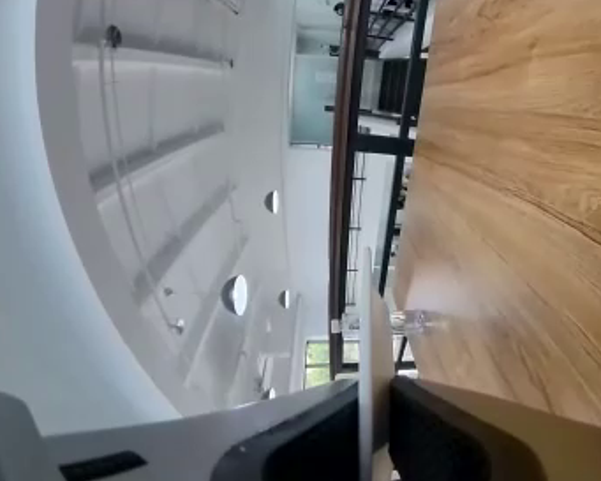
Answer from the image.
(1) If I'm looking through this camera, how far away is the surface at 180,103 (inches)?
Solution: 163.7 inches
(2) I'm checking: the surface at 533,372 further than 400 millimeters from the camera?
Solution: no
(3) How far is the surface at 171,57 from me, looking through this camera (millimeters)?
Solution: 3454 millimeters
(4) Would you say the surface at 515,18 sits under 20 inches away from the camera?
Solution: yes
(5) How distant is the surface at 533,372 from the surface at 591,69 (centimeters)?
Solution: 33.5 centimeters
